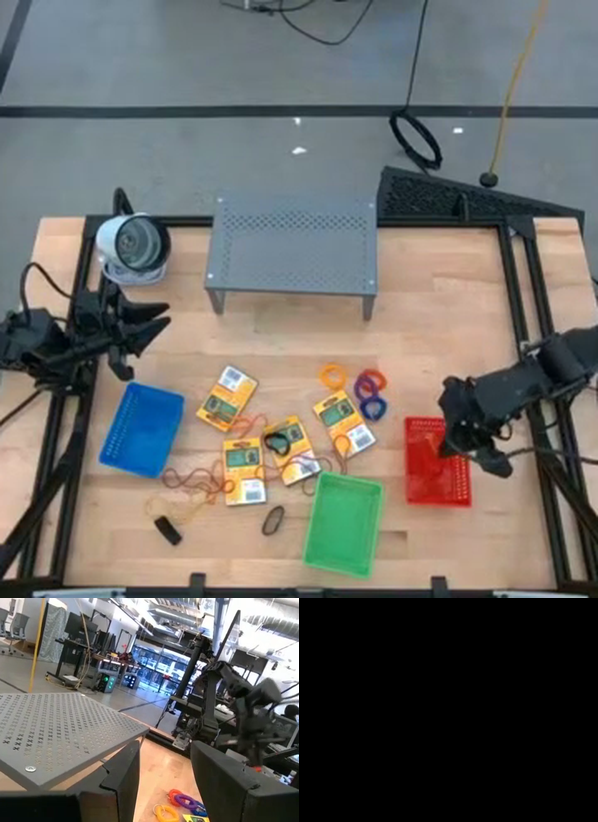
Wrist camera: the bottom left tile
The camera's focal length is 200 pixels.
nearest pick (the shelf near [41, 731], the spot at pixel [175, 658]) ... The shelf near [41, 731]
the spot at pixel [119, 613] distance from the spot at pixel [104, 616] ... 39.7 centimeters
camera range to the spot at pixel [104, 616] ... 488.0 centimeters
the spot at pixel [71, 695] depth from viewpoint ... 47.4 centimeters
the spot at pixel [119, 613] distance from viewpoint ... 503.7 centimeters
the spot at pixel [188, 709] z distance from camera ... 116.6 centimeters
